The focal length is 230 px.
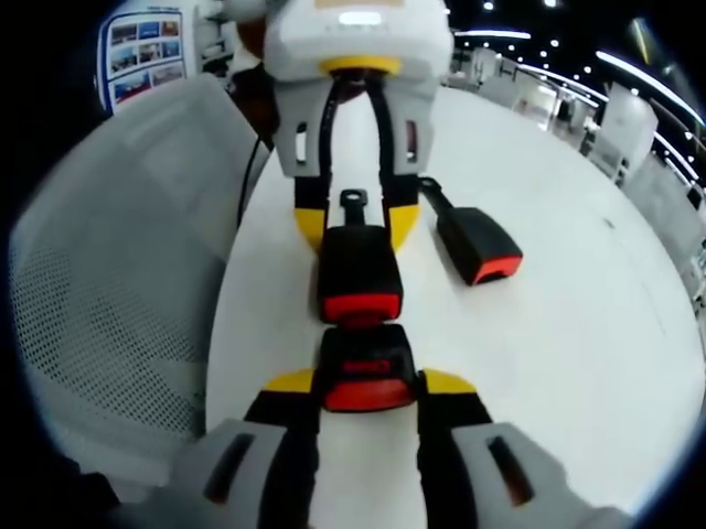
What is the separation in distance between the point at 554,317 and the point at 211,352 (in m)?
0.273

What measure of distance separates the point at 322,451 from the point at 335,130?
0.469 m

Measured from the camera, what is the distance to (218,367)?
127 millimetres

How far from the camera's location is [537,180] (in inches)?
12.15

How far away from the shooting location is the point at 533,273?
17.7cm

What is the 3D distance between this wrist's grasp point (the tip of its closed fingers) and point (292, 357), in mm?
48

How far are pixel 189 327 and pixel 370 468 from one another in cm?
16.3

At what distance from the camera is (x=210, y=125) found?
19.7 centimetres

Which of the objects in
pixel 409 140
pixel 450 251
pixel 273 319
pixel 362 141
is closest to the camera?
pixel 409 140

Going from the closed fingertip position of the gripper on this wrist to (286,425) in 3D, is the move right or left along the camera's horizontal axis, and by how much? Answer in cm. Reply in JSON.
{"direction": "left", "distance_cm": 2.8}

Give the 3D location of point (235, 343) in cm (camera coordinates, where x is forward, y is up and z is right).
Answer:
(13.8, -5.0, -8.6)

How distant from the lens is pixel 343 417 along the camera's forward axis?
0.372 feet

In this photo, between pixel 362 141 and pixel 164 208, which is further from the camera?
pixel 362 141

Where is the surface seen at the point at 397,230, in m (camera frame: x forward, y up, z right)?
(0.162, 0.028, 0.026)

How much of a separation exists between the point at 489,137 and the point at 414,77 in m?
0.492

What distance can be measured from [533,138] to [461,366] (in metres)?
0.844

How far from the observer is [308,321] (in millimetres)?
151

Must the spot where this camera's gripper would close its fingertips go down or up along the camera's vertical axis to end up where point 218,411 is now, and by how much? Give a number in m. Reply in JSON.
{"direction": "down", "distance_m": 0.027}

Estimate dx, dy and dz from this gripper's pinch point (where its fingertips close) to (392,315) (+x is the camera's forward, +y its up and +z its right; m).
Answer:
(0.014, 0.034, 0.015)

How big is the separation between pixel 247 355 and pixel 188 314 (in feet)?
0.229

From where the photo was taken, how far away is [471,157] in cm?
33.0

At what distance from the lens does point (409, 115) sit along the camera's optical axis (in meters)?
0.111

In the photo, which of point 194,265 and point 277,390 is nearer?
point 277,390

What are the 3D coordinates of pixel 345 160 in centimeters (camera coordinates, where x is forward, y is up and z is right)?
(29.7, 15.3, -2.1)

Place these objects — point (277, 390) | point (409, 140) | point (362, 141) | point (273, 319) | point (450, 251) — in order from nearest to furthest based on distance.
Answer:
point (277, 390), point (409, 140), point (273, 319), point (450, 251), point (362, 141)

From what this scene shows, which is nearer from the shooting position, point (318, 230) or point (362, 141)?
point (318, 230)

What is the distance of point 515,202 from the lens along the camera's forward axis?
25.0 centimetres
